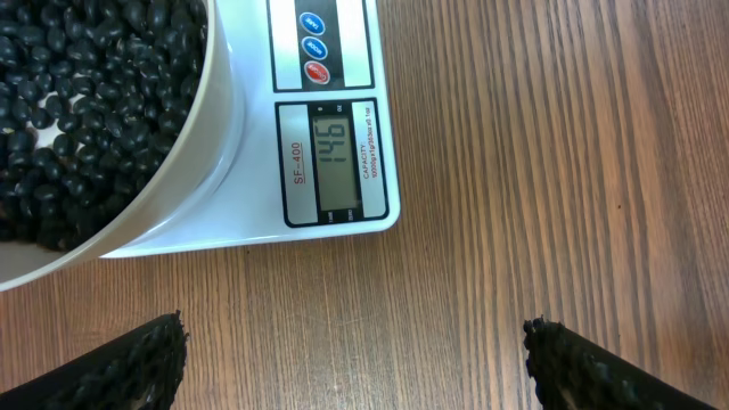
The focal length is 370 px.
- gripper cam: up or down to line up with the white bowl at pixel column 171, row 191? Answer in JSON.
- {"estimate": "up"}
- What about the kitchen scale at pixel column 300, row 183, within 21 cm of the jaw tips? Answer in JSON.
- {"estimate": true}
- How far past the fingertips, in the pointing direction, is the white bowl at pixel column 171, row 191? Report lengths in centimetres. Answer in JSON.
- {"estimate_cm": 4.5}
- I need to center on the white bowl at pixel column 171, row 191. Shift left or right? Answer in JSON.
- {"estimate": "left"}
